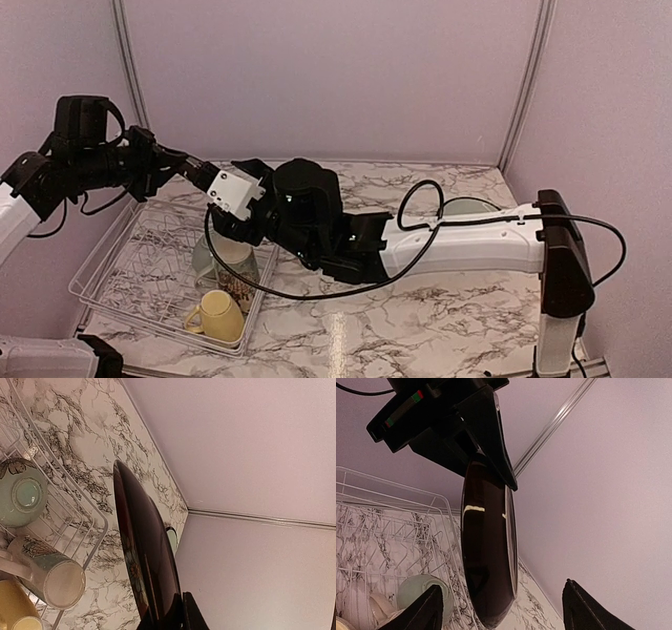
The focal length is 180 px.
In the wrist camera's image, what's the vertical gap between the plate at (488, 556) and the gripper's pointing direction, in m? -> 0.019 up
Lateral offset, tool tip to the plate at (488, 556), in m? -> 0.007 to the left
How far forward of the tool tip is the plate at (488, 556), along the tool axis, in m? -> 0.012
